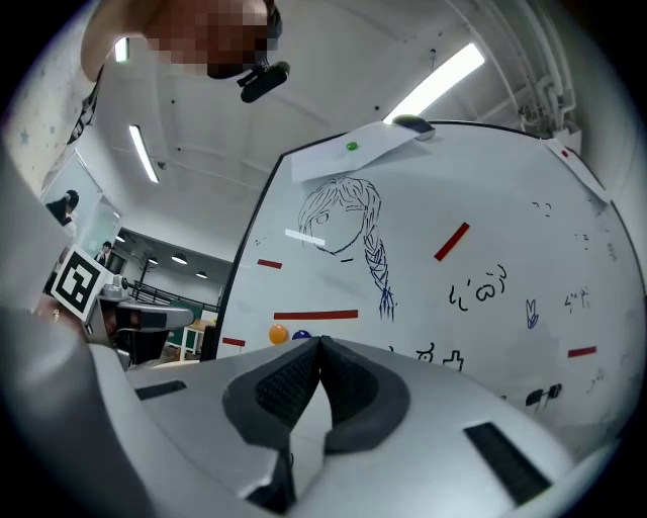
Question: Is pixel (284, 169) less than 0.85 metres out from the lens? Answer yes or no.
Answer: yes

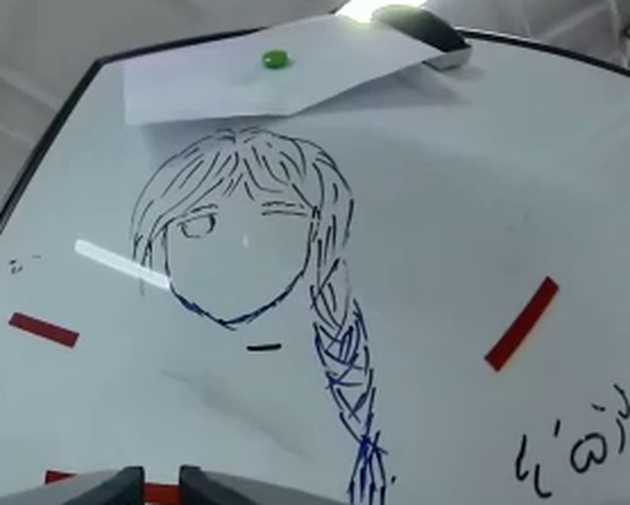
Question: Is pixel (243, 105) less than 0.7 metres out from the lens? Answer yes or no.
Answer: yes

